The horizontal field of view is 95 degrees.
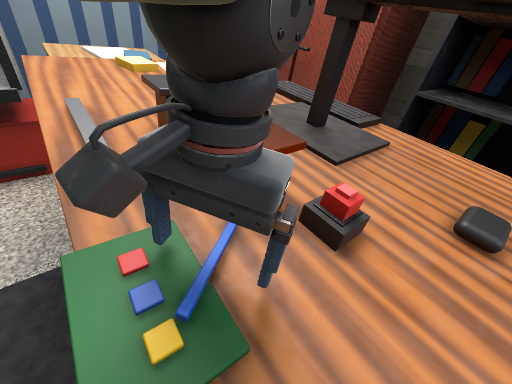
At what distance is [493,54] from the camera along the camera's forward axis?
1137mm

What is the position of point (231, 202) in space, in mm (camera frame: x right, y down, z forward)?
(-18, 8, 170)

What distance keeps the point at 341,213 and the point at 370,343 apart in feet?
0.47

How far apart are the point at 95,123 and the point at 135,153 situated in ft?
1.64

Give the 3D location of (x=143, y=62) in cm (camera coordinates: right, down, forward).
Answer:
(-42.2, -48.6, 88.8)

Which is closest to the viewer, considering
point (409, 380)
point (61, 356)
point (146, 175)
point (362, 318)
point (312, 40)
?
point (146, 175)

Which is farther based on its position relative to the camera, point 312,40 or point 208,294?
point 312,40

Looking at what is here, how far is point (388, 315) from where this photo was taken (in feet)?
0.85

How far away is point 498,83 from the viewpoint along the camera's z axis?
1.15 metres

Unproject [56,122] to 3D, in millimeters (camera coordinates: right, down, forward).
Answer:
(-407, -142, 483)

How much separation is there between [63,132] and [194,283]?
0.43 m

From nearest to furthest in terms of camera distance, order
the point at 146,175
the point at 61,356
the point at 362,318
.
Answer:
the point at 146,175 < the point at 362,318 < the point at 61,356

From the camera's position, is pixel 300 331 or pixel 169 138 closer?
pixel 169 138

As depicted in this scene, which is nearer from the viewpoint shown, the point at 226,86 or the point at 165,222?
the point at 226,86

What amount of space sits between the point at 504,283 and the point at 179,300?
1.385ft

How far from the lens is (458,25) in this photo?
40.44 inches

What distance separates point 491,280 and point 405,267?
12.2cm

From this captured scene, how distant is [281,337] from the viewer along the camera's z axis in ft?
0.73

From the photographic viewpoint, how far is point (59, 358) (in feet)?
2.49

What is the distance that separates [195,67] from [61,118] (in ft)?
1.80

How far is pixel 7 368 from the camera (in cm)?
72.0

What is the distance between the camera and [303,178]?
45.8cm

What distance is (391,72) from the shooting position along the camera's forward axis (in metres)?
1.49
